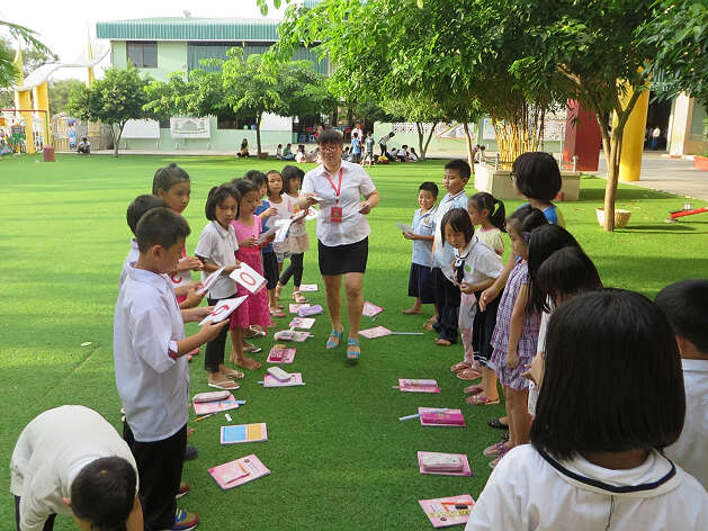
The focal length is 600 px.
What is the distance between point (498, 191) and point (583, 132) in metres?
8.75

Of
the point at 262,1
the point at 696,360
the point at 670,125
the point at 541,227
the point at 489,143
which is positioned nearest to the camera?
the point at 696,360

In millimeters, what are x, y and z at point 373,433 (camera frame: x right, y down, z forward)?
(121, 1066, 3799)

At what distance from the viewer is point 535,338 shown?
10.6ft

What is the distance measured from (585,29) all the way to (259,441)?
636 cm

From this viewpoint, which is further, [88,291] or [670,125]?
[670,125]

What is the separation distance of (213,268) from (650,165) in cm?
2538

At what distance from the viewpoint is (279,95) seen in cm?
3011

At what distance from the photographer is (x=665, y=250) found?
9.17m

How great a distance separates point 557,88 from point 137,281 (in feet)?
33.6

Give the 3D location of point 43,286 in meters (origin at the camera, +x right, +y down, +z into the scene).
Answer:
(-3.70, 0.25, 7.12)

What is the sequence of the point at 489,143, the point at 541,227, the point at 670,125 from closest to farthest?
the point at 541,227 < the point at 670,125 < the point at 489,143

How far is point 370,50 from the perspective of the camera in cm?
941

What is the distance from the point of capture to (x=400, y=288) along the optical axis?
714 centimetres

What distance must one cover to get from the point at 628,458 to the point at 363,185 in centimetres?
401

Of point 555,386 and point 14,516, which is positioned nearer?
point 555,386

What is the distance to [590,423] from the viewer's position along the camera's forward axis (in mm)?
1240

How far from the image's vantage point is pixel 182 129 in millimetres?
38573

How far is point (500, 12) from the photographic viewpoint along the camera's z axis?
7.39 m

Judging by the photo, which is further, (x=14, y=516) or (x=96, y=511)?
(x=14, y=516)

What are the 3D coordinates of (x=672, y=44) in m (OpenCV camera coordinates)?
(2.13, -1.48, 4.01)

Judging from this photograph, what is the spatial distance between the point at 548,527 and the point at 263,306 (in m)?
3.85

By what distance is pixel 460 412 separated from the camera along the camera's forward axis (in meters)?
4.04
